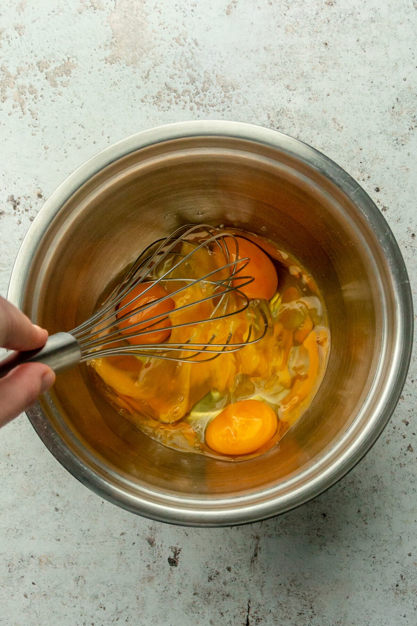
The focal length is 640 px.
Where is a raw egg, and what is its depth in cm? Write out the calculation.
Location: (241, 427)
Opposite edges: (205, 442), (275, 414)
Apparent span = √((275 - 205)² + (442 - 414)²) = 75 px
True span ≈ 4.0 cm
Depth = focal length · true span / apparent span = 640 · 4.0 / 75 = 34.1 cm
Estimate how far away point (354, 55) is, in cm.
39.3
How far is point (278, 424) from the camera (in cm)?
35.2
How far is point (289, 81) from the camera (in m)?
0.390
